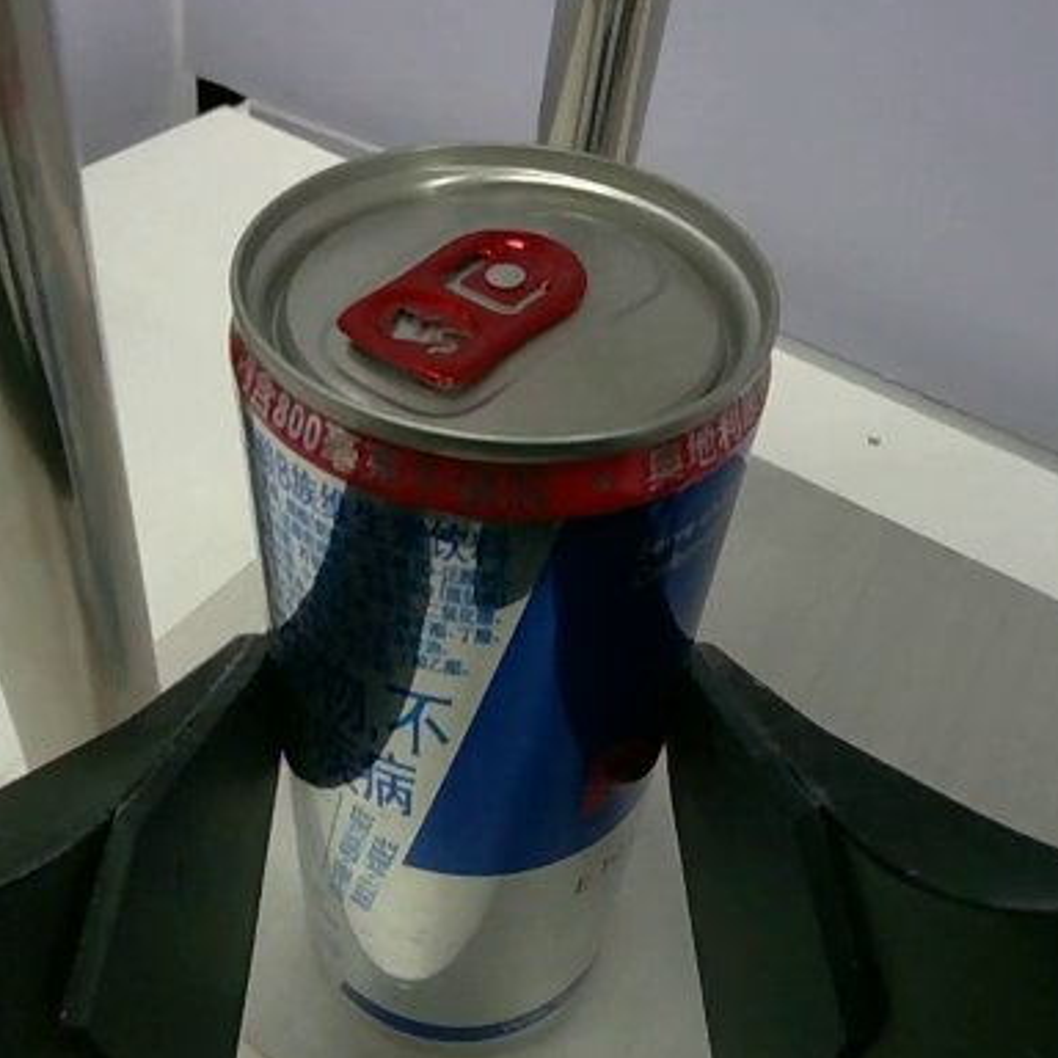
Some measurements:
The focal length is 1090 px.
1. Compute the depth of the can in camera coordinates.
0.09 m.
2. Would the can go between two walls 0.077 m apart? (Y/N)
Y.
